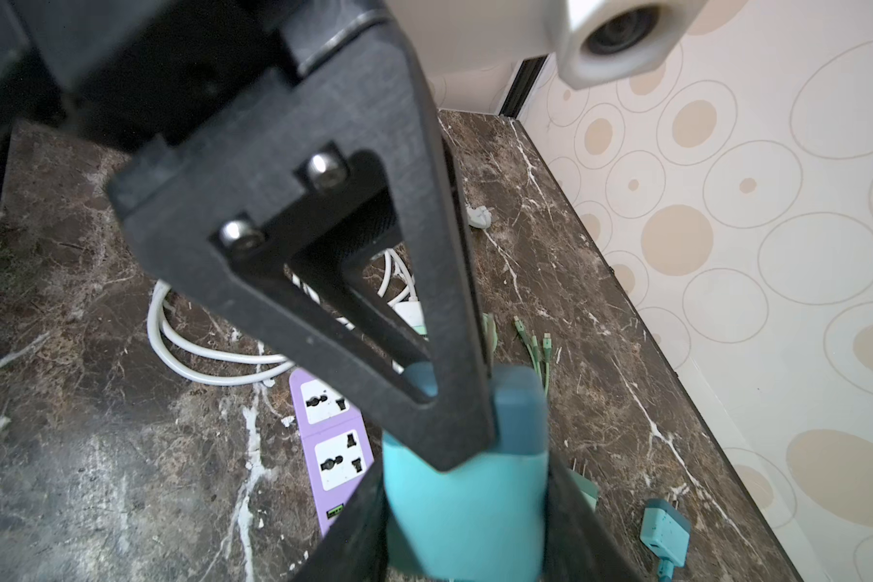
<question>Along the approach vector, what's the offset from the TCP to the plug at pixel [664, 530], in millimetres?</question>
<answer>138 mm</answer>
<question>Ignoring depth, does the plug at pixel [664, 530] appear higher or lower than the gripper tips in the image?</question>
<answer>lower</answer>
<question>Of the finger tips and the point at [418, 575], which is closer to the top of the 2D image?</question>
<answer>the finger tips</answer>
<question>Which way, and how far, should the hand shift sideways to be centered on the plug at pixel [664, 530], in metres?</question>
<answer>0.216 m to the right</answer>
